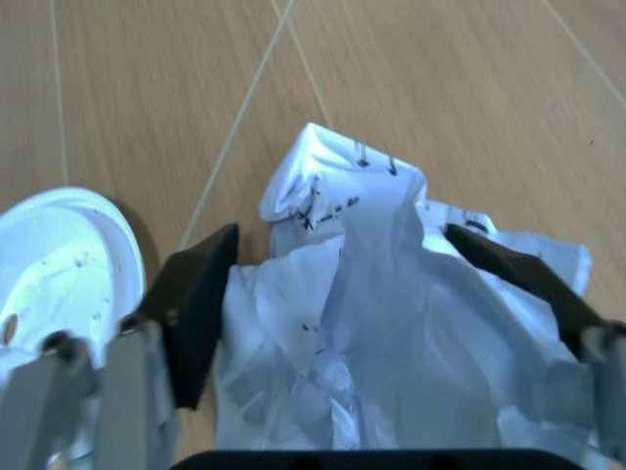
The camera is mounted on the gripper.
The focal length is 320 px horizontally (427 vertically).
Work out how far the point at (202, 203) is from the camera's viewpoint. (in millimeters)
176

How far is the point at (472, 130) from where the picture was taken? (in millimeters)
174

If I drew a straight line from the point at (218, 64) to the point at (202, 203), how long would it be? (in millimeters)
73

